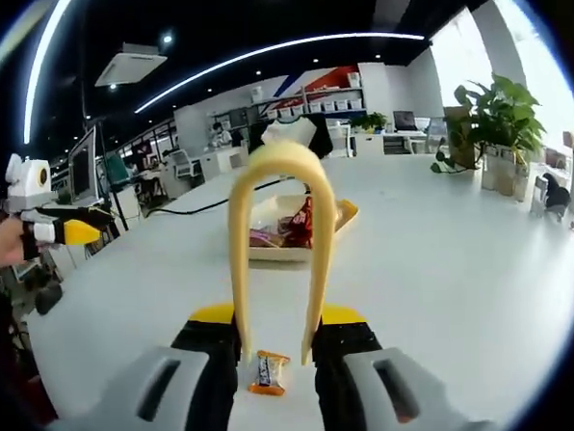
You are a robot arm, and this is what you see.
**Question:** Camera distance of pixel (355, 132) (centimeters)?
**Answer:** about 279.3 centimeters

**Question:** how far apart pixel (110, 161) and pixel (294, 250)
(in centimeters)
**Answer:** about 183.7 centimeters

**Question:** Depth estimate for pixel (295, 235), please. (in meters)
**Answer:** about 0.288 meters

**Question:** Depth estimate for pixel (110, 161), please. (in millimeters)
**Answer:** about 1184 millimeters

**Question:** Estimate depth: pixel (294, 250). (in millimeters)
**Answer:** about 240 millimeters

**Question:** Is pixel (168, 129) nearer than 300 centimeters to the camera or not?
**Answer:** no

